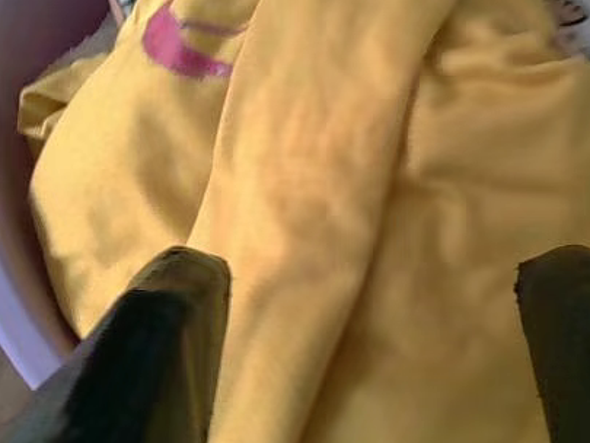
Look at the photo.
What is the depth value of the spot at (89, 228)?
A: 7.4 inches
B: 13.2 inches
A
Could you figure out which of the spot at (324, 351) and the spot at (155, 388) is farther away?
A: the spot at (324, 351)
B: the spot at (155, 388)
A
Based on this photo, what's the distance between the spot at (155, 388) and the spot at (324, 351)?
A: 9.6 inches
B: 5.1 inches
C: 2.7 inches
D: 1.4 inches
C
